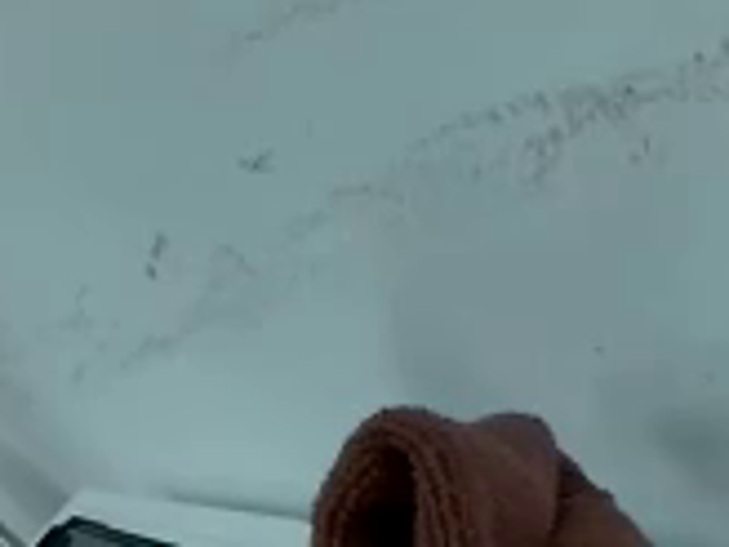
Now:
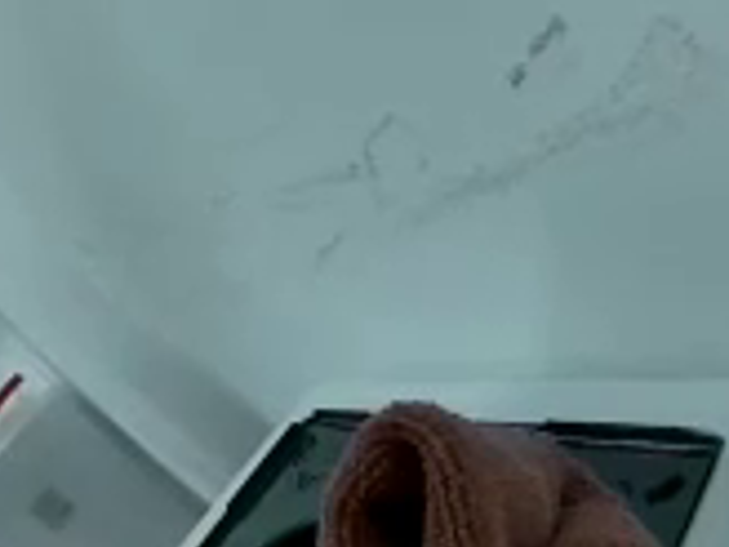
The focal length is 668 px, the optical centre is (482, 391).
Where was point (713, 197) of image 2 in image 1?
[298, 375]
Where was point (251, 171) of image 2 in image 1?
[11, 307]
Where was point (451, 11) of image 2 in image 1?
[96, 218]
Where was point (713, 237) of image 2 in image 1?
[310, 405]
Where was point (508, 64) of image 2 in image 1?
[142, 261]
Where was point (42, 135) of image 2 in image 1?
out of view
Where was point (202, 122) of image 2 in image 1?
out of view
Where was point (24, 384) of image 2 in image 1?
out of view
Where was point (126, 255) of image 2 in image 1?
out of view
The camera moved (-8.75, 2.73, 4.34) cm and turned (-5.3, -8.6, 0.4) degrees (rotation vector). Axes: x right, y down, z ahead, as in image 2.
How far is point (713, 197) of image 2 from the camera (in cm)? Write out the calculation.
In image 1: (298, 375)
Lens distortion: too large to triangulate
Depth by eye ≈ 16.8 cm
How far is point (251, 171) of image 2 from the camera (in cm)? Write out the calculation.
In image 1: (11, 307)
Lens distortion: too large to triangulate
Depth by eye ≈ 27.5 cm
